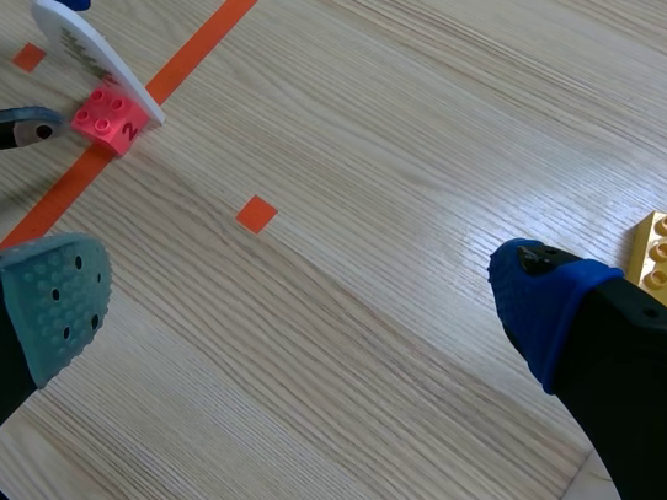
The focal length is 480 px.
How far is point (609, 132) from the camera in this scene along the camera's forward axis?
0.985ft

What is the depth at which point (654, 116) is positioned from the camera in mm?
300

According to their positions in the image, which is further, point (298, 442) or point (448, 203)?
point (448, 203)

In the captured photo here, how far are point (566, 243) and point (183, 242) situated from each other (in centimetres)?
23.3

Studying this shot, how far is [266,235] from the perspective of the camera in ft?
0.98

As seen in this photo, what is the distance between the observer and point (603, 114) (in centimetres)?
30.4

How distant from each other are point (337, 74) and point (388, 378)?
0.666 feet

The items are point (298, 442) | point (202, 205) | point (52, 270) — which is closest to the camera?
point (52, 270)

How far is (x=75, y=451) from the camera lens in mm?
273

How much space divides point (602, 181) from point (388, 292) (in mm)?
151

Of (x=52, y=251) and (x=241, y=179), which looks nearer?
(x=52, y=251)

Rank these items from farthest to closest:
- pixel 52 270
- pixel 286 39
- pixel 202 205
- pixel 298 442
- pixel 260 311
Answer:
pixel 286 39 → pixel 202 205 → pixel 260 311 → pixel 298 442 → pixel 52 270

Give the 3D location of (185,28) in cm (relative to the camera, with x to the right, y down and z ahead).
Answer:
(-10.8, -16.1, 34.8)

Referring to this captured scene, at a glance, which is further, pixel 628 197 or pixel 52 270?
pixel 628 197

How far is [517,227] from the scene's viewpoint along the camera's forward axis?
288mm

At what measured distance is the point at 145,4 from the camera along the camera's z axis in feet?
1.17

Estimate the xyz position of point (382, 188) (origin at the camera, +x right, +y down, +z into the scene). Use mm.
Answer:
(31, -39, 302)

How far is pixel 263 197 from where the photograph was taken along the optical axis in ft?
1.00

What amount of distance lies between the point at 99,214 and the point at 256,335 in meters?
0.13

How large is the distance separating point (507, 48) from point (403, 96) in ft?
0.27

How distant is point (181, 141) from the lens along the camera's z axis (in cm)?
32.2

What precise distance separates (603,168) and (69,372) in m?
0.35

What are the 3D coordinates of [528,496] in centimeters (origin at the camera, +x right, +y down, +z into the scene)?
(10.2, 13.0, 24.9)
